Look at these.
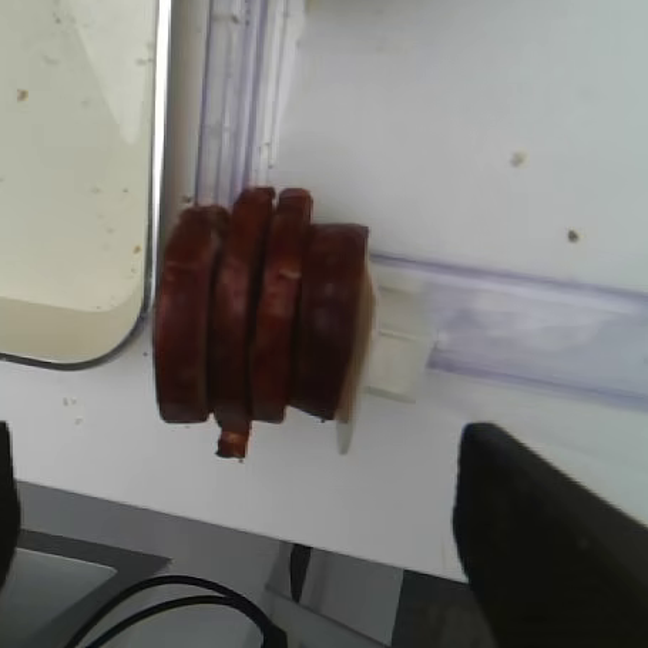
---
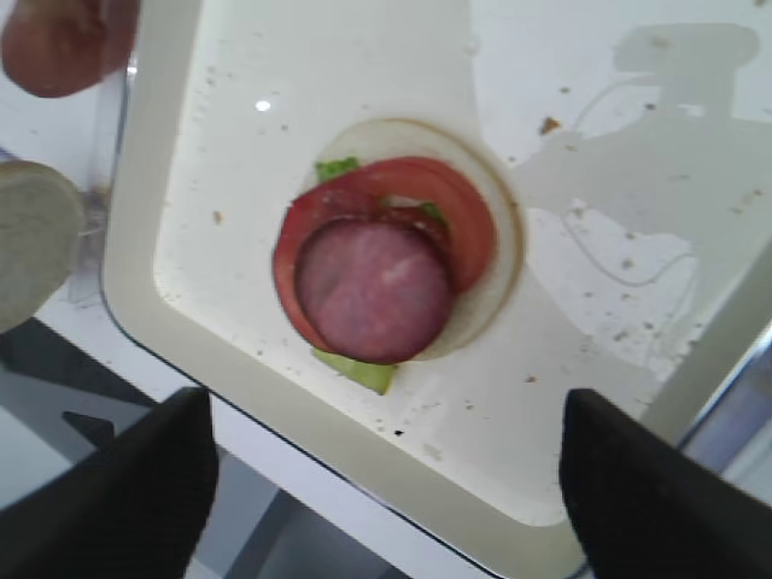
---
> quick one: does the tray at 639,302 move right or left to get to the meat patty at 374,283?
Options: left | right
left
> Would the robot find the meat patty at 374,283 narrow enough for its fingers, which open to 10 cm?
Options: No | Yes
Yes
